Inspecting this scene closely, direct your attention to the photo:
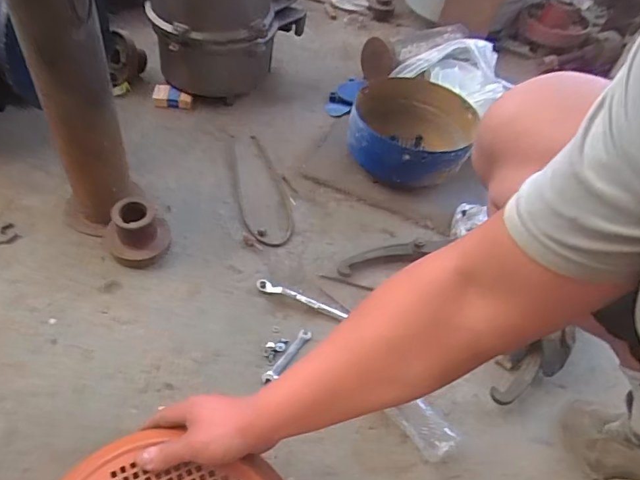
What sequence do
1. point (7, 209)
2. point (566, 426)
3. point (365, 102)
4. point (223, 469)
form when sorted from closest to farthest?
point (223, 469) < point (566, 426) < point (7, 209) < point (365, 102)

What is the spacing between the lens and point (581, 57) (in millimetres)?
1448

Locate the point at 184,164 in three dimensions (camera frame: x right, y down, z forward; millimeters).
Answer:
(-307, -166, 1021)

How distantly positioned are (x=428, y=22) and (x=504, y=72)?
10.06 inches

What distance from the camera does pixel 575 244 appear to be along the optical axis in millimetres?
323

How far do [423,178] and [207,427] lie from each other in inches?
27.65

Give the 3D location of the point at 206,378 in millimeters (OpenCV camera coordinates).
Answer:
(-182, 220, 703)

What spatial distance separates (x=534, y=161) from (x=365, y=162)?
493mm

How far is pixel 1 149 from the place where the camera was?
94.6 cm

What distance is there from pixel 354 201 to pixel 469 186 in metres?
0.236

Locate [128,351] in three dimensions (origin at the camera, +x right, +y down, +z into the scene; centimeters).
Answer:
(-31.0, 18.0, 70.3)

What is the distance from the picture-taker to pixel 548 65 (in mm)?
1434

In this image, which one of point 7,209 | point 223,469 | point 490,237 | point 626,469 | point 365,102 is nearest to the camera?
point 490,237

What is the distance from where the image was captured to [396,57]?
1.244 meters

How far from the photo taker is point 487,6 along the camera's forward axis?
1.437 metres

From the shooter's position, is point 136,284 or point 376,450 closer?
point 376,450

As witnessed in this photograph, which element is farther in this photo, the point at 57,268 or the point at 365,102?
the point at 365,102

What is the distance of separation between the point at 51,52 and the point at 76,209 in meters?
0.331

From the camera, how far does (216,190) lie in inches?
38.95

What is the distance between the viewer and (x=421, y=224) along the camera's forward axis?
1.015 meters

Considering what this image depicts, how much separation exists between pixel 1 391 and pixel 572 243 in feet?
2.385

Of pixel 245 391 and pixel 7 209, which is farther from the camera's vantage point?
pixel 7 209

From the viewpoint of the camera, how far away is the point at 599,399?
2.549 ft
